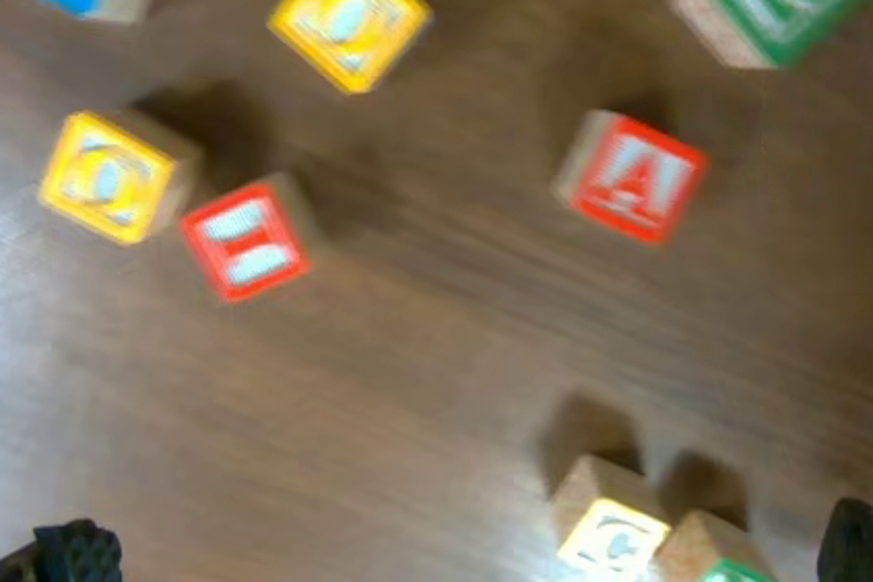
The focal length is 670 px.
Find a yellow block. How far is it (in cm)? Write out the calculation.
Location: (110, 172)
Opposite edges: (56, 153), (159, 204)
Apparent size = √((159 - 56)² + (204 - 153)²) = 115 px
Real size ≈ 3.3 cm
Depth = focal length · real size / apparent size = 670 · 3.3 / 115 = 19.2 cm
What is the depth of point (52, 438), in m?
0.265
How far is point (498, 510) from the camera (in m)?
0.275
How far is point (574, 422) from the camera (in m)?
0.260
